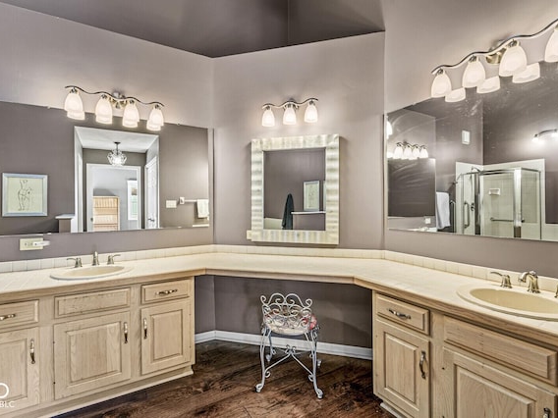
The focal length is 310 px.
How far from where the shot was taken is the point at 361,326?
8.56ft

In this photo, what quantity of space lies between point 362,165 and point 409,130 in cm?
43

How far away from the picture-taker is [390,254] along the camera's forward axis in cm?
252

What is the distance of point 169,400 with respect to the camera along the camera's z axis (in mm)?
2063

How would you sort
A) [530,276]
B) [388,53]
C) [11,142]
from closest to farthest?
[530,276] < [11,142] < [388,53]

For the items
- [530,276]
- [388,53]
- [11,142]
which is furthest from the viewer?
[388,53]

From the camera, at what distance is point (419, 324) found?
5.52 feet

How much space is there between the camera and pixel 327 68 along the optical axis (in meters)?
2.69

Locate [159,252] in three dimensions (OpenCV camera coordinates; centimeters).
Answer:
(-105, 38, 271)

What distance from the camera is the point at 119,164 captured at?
2527 mm

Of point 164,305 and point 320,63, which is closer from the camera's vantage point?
point 164,305

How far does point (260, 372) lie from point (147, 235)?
57.7 inches

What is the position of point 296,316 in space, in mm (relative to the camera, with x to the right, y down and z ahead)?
(119, 761, 2205)

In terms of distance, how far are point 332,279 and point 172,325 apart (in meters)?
1.18

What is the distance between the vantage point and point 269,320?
7.14ft

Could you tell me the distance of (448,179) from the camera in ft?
7.03

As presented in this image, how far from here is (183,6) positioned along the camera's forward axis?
2996 mm

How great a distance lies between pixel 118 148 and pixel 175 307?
4.51ft

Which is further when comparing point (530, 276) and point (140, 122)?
point (140, 122)

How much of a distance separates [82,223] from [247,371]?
173 cm

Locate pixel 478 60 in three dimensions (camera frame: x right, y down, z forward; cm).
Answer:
(122, -91, 194)

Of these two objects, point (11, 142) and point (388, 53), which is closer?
point (11, 142)

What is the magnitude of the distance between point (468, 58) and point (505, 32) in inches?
8.5
